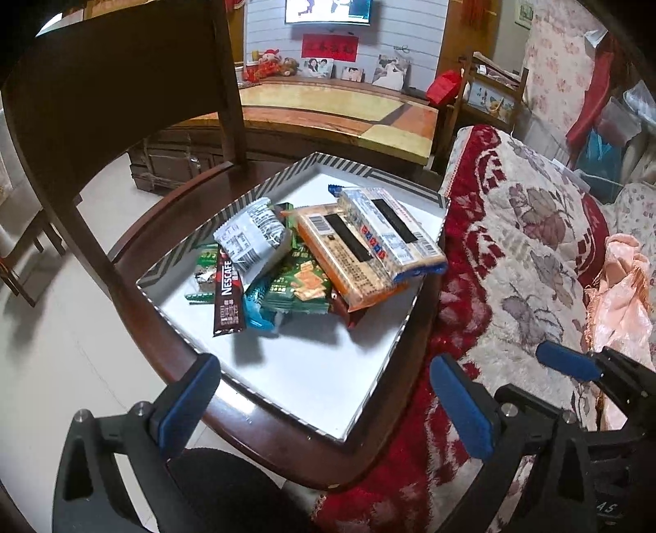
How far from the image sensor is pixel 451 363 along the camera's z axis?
3.73 inches

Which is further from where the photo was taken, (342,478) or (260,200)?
(260,200)

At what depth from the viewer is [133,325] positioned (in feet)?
0.68

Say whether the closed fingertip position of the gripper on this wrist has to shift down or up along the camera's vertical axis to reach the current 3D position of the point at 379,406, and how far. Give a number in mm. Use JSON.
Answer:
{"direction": "down", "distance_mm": 64}

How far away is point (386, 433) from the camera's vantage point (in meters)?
0.17

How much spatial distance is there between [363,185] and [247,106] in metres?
0.64

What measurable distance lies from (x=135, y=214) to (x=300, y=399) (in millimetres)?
1369

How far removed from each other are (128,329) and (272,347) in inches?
6.61

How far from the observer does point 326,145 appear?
569 mm

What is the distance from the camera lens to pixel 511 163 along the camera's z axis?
40.7 centimetres

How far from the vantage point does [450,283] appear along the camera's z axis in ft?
0.95

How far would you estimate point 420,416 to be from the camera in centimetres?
19.1

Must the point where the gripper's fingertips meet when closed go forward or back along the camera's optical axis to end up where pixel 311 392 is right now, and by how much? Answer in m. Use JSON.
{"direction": "forward", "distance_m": 0.053}

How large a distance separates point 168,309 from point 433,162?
1.62 metres

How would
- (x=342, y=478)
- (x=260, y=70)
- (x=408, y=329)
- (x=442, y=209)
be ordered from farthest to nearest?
(x=260, y=70) → (x=442, y=209) → (x=408, y=329) → (x=342, y=478)

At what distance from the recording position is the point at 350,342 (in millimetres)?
212

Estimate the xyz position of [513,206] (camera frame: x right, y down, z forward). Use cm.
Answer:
(40.0, -15.8, 40.3)

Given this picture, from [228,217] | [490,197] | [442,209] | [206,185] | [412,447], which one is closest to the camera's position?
[412,447]

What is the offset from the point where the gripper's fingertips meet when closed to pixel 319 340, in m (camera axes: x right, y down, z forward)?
(-0.004, 0.016, 0.082)

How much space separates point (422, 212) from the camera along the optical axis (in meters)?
0.34

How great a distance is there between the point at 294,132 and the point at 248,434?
63.5 centimetres

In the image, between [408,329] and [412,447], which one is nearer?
[412,447]

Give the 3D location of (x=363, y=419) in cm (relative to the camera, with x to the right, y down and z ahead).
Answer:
(3.0, 10.6, 17.2)

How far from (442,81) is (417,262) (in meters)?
1.63

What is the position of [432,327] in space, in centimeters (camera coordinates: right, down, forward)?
(10.8, 4.6, 23.3)

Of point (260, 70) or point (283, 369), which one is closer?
point (283, 369)

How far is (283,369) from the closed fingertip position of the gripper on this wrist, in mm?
80
